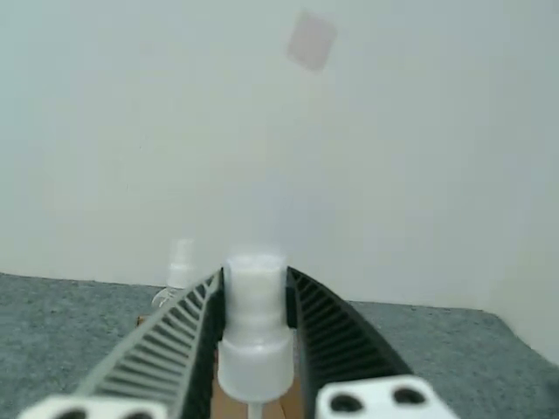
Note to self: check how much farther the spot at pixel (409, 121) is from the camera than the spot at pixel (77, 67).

7.1 inches

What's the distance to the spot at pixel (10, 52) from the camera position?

15.9 inches

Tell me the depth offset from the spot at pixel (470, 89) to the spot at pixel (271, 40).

-5.4 inches

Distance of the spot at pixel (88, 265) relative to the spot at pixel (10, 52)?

10.1 inches

